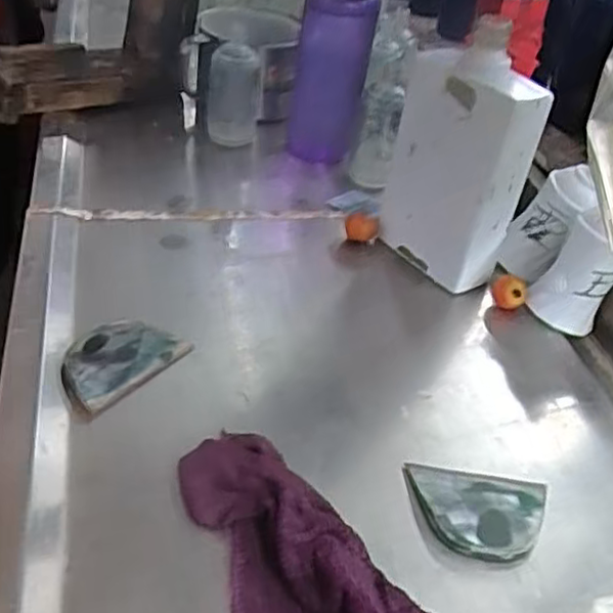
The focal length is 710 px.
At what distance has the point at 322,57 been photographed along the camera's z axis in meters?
0.724

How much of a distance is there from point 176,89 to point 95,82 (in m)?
0.092

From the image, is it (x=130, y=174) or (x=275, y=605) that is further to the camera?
(x=130, y=174)

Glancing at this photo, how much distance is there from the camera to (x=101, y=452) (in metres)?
0.419

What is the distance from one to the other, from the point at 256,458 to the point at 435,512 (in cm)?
10.7

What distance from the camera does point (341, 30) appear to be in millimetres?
702

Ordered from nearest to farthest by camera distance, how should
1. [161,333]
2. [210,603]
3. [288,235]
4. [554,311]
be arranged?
[210,603]
[161,333]
[554,311]
[288,235]

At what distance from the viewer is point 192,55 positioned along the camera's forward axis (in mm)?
775

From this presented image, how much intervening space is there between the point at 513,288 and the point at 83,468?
0.356 m

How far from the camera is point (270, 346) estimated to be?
0.531 meters

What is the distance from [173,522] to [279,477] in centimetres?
6.3

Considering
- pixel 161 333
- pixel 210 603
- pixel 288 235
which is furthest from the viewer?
pixel 288 235

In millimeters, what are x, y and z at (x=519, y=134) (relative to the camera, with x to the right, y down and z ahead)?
(157, -127, 525)

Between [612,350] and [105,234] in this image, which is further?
[105,234]

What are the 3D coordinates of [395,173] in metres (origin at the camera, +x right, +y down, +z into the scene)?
(0.078, -0.117, 0.625)

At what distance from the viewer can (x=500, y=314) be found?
0.587m

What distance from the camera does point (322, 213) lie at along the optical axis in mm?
685

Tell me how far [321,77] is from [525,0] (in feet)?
0.767

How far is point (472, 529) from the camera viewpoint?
403 millimetres

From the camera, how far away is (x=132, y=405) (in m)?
0.455

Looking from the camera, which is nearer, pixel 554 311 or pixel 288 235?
pixel 554 311

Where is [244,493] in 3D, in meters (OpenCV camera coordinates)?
(-0.035, 0.103, 0.395)

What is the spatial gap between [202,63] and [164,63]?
1.81 inches
